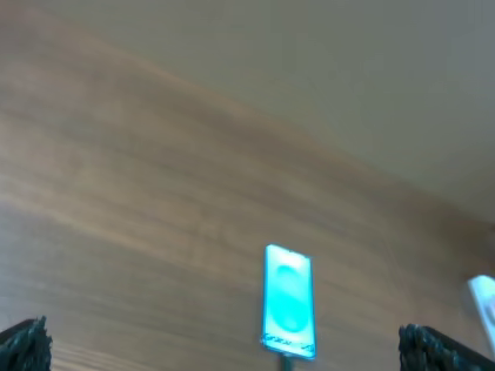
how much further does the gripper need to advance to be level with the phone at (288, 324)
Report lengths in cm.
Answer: Approx. 27.1cm.
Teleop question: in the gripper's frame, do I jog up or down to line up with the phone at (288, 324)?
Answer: Down.
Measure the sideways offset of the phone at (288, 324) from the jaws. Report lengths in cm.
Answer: 6.4cm right.
